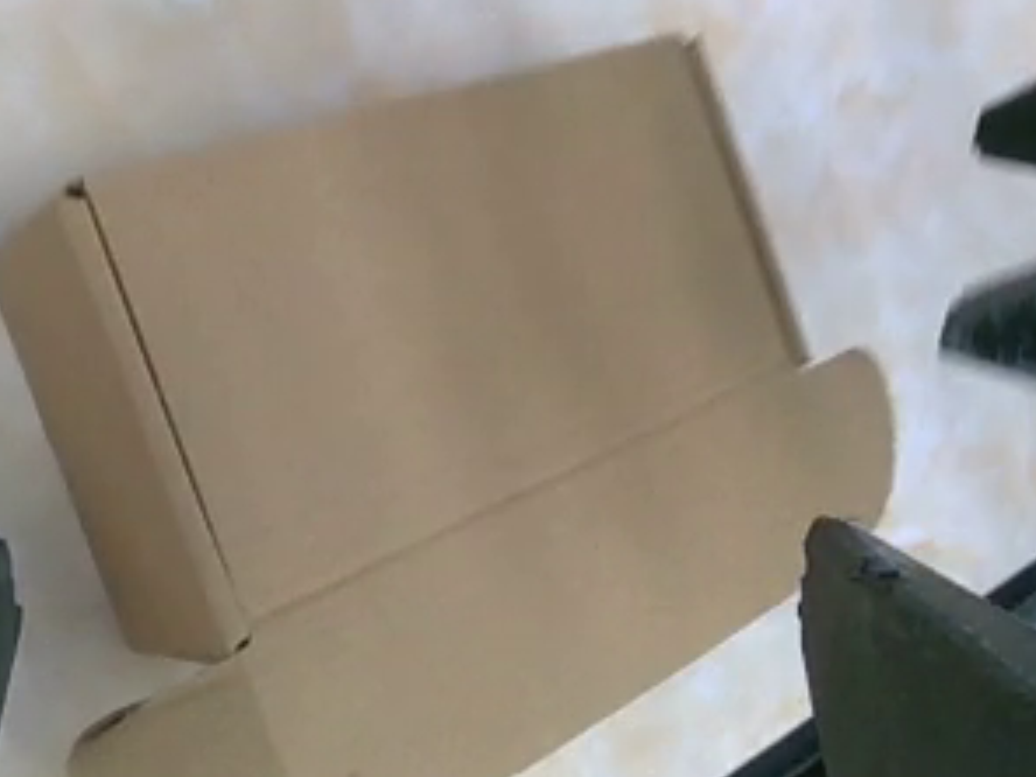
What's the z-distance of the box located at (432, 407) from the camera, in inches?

11.2 in

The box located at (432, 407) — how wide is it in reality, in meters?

0.141 m

